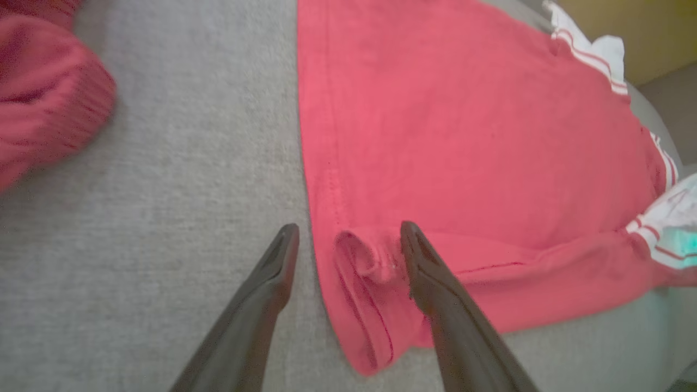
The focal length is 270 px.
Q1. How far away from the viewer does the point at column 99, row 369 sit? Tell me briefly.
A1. The estimated depth of the point at column 99, row 369 from the camera is 0.080 meters.

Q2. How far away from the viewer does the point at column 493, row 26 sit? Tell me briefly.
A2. The estimated depth of the point at column 493, row 26 from the camera is 0.219 meters.

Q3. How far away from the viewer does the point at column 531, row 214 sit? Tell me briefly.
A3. The estimated depth of the point at column 531, row 214 from the camera is 0.179 meters.

